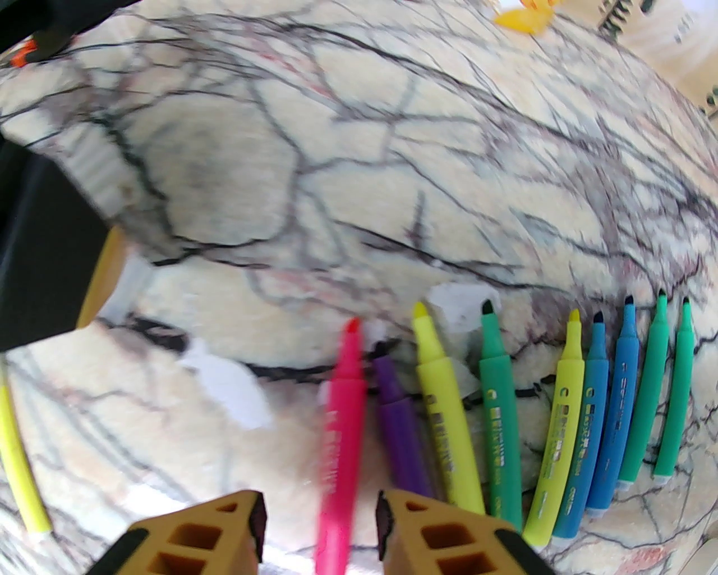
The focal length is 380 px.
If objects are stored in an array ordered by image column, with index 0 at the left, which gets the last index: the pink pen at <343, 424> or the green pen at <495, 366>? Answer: The green pen
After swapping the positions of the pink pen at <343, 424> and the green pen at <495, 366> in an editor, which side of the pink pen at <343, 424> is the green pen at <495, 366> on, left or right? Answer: Left
